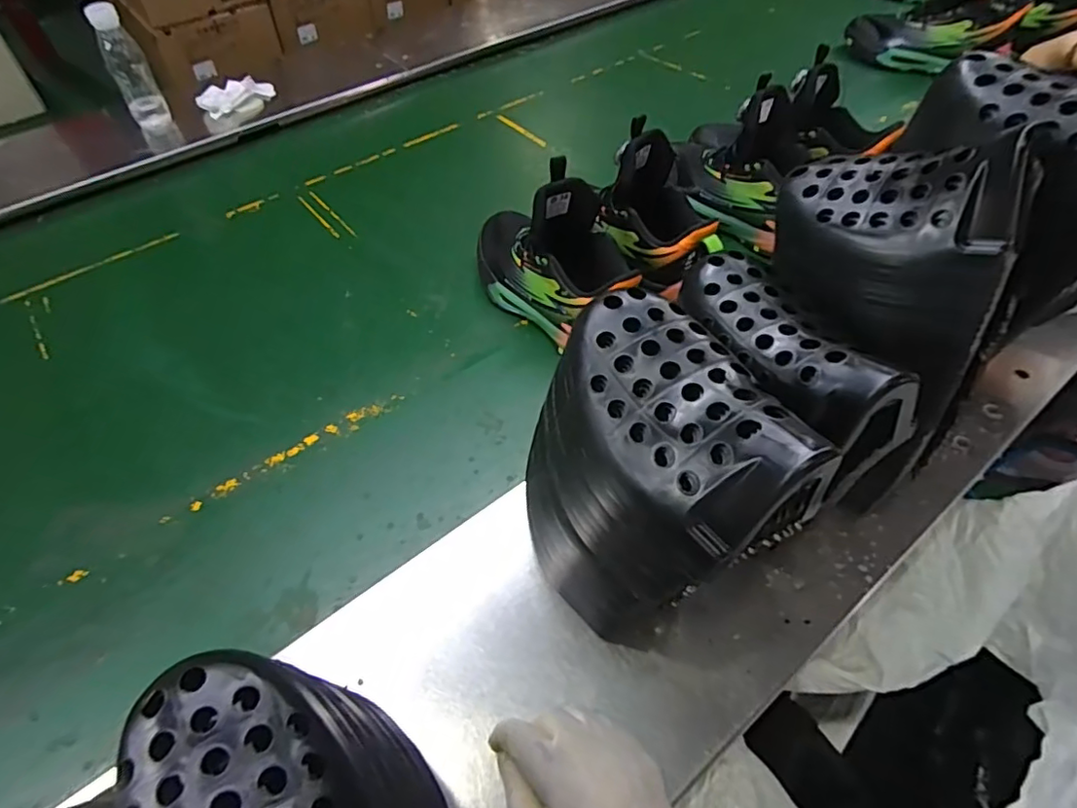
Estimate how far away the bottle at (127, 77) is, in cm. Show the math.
Endpoints: (94, 1), (173, 150)
Physical span ≈ 27.1 cm
Span in the image = √((173 - 94)² + (150 - 1)²) = 169 px
Focal length ≈ 570 px
Distance = focal length · physical span / span in the image = 570 · 27.1 / 169 = 91.4 cm
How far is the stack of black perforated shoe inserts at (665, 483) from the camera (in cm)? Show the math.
Endpoints: (576, 319), (801, 524)
Physical span ≈ 19.2 cm
Span in the image = √((801 - 576)² + (524 - 319)²) = 304 px
Distance = focal length · physical span / span in the image = 570 · 19.2 / 304 = 36.0 cm
